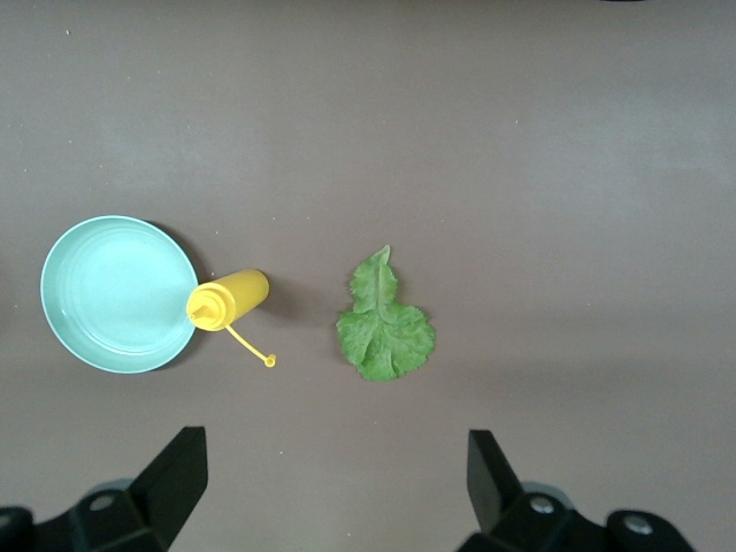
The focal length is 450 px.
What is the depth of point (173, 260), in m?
0.553
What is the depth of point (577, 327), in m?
0.564
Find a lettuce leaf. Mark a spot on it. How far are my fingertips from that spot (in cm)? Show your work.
Where the fingertips would meet: at (341, 439), depth ≈ 16.4 cm
Lettuce leaf: at (385, 322), depth ≈ 55.6 cm
Ahead = object depth − fingertip depth = 55.6 − 16.4 = 39.2 cm
Right of the fingertips ≈ 2.9 cm
Down from the fingertips ≈ -0.4 cm
Total distance = √(ahead² + right² + down²) = √(39.2² + 2.9² + (-0.4)²) = 39.3 cm
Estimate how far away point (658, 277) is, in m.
0.552
